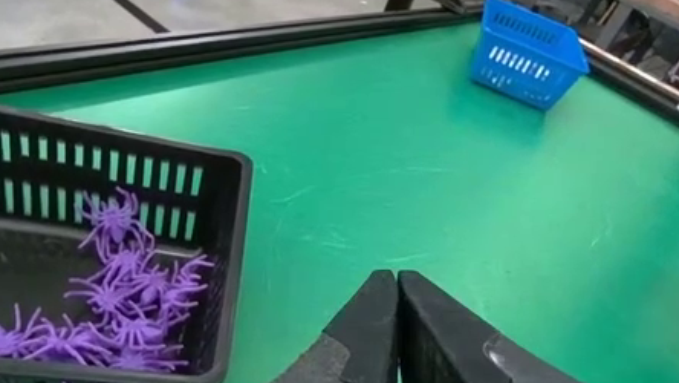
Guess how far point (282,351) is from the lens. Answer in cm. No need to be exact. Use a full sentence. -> Point (282,351) lies at roughly 21 cm from the camera.
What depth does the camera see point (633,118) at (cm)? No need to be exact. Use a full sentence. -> Measured from the camera, point (633,118) is 60 cm away.
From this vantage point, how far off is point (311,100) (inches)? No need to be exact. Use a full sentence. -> The distance from the camera to point (311,100) is 16 in.
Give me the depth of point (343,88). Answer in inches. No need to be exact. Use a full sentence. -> Point (343,88) lies at roughly 17 in from the camera.
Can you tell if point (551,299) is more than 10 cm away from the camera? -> yep
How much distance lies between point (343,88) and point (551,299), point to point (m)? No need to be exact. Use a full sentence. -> The vector from point (343,88) to point (551,299) has a length of 0.25 m.
